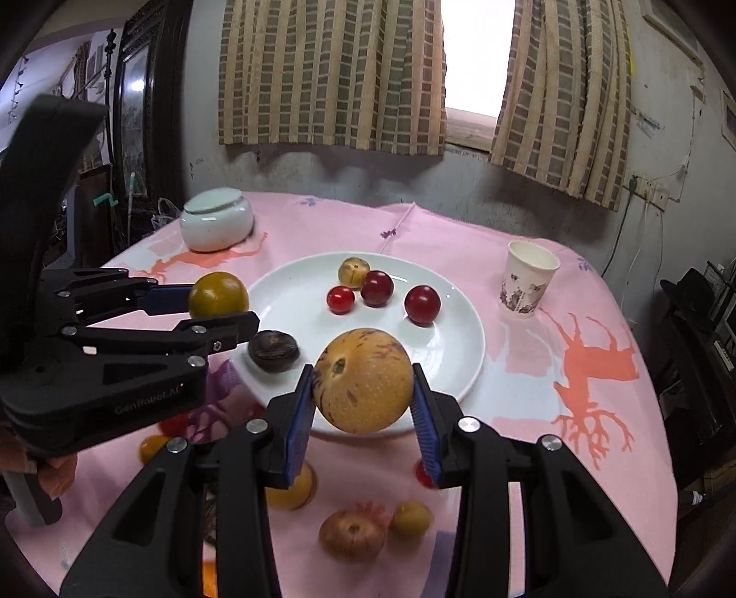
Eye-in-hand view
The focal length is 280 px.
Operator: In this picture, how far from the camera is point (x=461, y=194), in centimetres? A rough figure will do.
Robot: 89 centimetres.
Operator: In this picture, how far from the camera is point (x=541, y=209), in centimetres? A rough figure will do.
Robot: 81 centimetres.
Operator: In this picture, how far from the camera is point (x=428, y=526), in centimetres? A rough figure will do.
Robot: 14 centimetres.
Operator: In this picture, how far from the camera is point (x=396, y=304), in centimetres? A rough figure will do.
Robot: 34 centimetres.
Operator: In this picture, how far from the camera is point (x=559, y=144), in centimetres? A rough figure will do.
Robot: 55 centimetres.
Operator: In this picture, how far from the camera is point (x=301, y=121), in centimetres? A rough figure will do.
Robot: 89 centimetres.
